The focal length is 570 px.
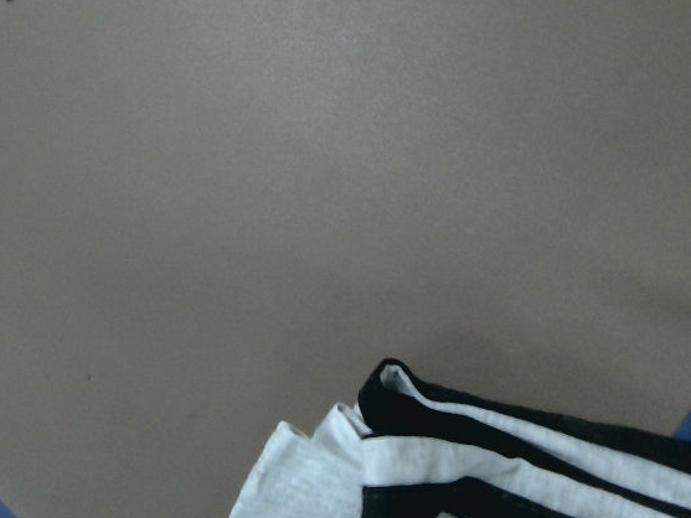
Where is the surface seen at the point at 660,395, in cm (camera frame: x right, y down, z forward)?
(9.6, 4.2, 17.5)

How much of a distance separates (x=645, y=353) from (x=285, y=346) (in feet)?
0.392

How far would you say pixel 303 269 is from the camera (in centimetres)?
21.1

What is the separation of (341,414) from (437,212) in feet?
0.247

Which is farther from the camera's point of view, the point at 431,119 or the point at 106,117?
the point at 106,117

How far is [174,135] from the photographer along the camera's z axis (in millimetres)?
235

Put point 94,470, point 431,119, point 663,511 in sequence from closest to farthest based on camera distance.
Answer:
1. point 663,511
2. point 431,119
3. point 94,470

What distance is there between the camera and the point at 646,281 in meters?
0.179

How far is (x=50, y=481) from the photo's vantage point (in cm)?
23.5

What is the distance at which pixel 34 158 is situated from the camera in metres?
0.255

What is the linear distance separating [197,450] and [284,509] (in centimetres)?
4.7

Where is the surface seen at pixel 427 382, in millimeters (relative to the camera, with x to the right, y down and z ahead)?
(28, 42, 196)

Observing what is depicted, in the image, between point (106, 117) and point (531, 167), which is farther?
point (106, 117)

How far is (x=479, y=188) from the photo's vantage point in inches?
7.69

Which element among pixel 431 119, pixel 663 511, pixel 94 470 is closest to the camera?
pixel 663 511

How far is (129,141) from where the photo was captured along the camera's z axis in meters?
0.241

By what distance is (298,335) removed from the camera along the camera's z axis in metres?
0.211

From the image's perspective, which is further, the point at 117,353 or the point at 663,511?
the point at 117,353

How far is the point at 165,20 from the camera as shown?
242mm

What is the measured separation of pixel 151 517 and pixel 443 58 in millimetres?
205

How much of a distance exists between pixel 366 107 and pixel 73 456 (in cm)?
18.4

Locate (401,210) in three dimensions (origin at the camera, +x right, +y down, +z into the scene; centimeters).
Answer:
(2.0, -1.7, 20.2)

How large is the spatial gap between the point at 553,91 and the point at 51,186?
208 mm
